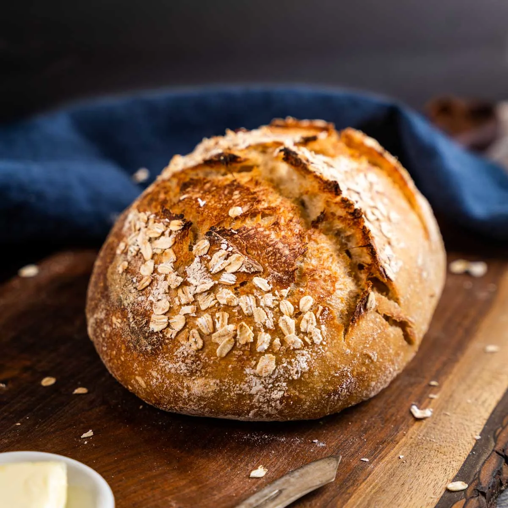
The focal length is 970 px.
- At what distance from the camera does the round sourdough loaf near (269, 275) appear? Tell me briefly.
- Looks like 45.3 cm.
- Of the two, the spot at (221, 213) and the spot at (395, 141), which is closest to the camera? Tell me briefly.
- The spot at (221, 213), I think.
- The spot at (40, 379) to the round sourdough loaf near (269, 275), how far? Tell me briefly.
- Roughly 13.9 cm in a straight line.
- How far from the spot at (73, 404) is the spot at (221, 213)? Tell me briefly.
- Roughly 12.1 cm in a straight line.
